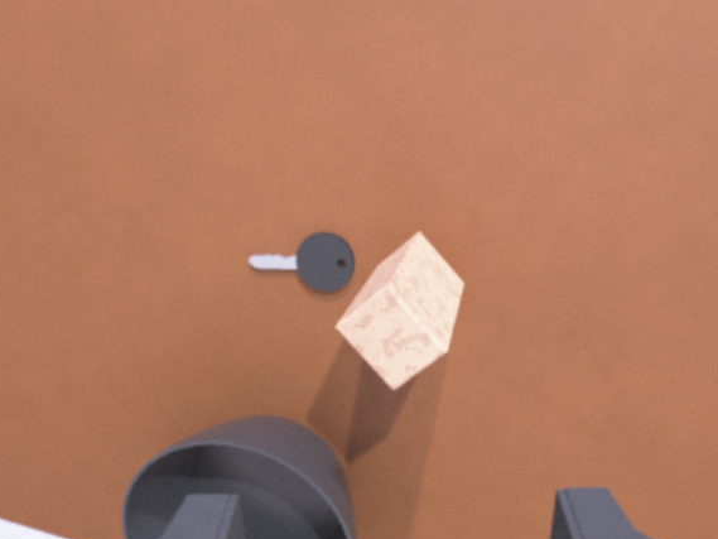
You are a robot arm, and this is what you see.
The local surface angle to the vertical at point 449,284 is 0°.
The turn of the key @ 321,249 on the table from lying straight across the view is 23°.
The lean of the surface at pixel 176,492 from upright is 20°.
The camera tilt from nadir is 22°.
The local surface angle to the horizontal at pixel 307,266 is 0°.
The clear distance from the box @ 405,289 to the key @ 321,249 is 0.010 m.
